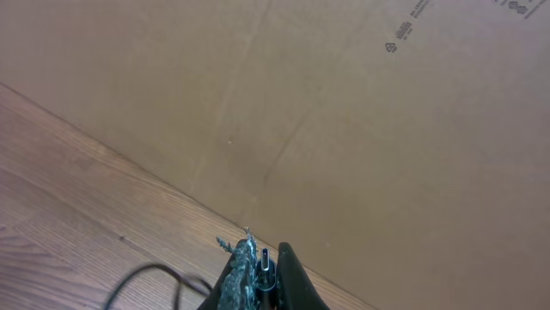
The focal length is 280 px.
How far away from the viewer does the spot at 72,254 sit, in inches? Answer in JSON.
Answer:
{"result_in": 20.3}
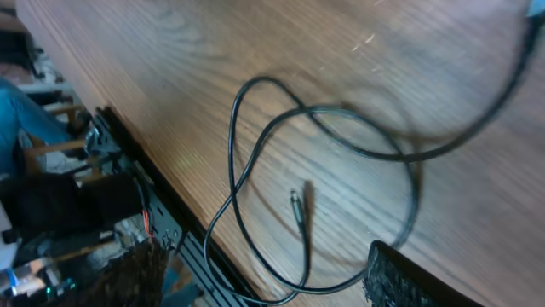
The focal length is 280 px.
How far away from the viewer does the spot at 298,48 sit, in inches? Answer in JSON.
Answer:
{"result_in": 8.6}
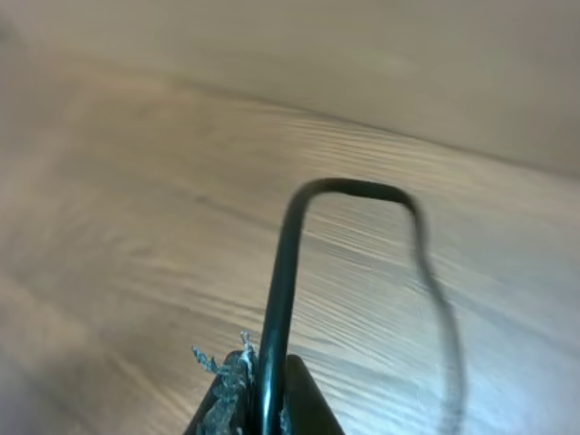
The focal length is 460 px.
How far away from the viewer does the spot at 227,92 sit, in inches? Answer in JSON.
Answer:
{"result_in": 26.3}
